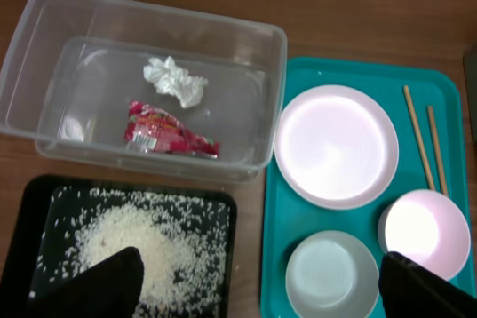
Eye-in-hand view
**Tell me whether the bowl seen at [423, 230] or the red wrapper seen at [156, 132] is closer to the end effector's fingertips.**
the red wrapper

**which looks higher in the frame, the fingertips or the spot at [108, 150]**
the spot at [108, 150]

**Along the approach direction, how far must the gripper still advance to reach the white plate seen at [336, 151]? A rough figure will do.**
326 mm

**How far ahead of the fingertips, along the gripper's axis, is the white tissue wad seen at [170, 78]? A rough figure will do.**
327 mm

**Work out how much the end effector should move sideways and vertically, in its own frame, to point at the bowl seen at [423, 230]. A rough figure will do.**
right: 232 mm and down: 200 mm

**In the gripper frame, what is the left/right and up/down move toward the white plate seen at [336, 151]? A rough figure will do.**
right: 110 mm and down: 106 mm

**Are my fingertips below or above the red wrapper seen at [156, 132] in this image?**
below

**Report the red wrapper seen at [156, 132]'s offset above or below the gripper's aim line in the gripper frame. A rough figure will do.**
down: 68 mm

